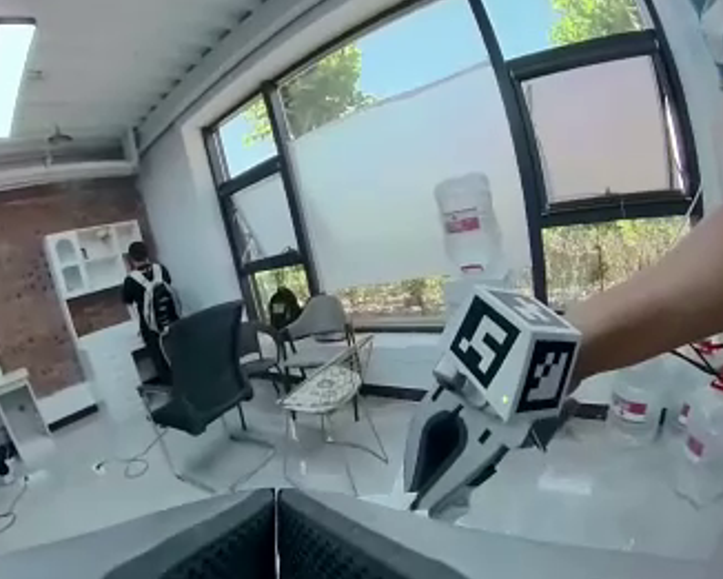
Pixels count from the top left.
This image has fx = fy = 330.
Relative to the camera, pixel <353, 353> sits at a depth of 2.84 meters.
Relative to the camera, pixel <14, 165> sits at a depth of 2.71 meters.
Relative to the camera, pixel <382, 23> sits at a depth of 2.71 meters.
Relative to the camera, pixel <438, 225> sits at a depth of 3.03 meters.
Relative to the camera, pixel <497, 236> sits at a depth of 2.29 meters.
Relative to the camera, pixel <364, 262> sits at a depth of 3.47 meters.
